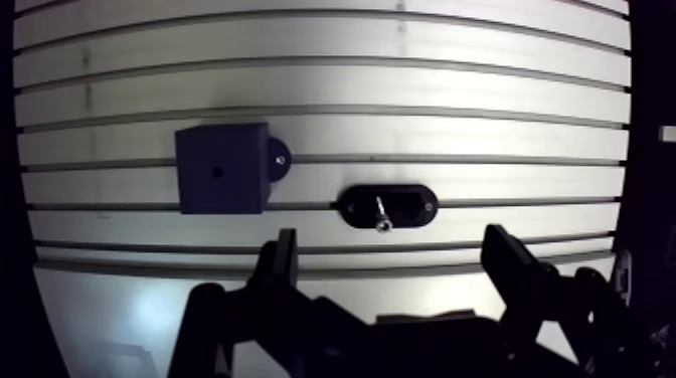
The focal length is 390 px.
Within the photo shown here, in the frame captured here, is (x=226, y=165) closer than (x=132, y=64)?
Yes

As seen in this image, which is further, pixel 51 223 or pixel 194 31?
pixel 51 223

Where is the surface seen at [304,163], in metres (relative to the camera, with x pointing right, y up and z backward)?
(-0.019, 0.030, -0.394)

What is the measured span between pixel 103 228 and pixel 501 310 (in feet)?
1.63

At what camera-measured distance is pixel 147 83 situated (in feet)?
1.20

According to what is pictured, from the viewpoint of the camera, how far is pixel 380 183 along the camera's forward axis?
401mm

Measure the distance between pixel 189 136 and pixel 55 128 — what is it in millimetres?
218

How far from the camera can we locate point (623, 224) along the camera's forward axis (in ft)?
1.41

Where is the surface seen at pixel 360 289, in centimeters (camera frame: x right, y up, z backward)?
(4.1, -10.7, -42.0)

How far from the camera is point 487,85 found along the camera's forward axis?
0.38m

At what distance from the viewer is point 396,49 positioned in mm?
368

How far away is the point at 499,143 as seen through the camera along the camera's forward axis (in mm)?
393

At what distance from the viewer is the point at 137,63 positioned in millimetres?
361

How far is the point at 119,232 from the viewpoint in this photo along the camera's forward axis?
40.5cm

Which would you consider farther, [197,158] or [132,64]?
[132,64]

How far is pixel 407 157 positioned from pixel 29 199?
470 mm

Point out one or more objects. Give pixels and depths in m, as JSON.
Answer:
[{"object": "table", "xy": [402, 79], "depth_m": 0.375}, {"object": "block", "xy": [221, 168], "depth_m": 0.321}, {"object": "bolt", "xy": [380, 213], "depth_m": 0.368}]

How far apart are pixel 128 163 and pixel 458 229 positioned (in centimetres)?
37.8
